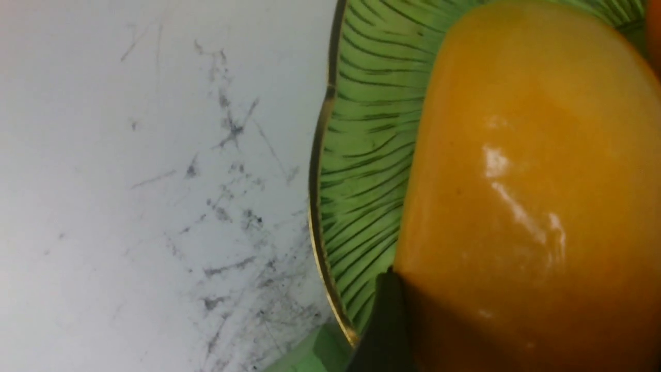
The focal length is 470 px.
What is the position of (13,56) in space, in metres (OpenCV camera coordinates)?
(-0.131, -0.056, 0.188)

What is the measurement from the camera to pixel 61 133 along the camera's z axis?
18.5 centimetres

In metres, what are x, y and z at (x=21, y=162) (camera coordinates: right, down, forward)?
(-0.126, -0.013, 0.186)

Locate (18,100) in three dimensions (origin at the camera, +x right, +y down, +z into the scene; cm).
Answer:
(-12.8, -3.7, 18.7)

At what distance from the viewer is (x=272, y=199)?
0.582ft

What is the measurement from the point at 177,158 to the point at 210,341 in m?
0.07

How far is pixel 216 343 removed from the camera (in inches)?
6.96

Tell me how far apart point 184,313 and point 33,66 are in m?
0.12

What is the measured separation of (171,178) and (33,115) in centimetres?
6.2

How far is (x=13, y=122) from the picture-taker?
0.19 m

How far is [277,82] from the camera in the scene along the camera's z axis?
17.9 centimetres

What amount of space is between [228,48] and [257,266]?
0.09 m

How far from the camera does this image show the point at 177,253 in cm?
17.9

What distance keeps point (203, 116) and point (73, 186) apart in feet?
0.19

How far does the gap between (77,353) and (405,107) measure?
0.15 m

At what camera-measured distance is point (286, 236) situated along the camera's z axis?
6.95 inches

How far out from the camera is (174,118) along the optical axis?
182 mm

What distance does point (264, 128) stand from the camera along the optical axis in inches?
7.04
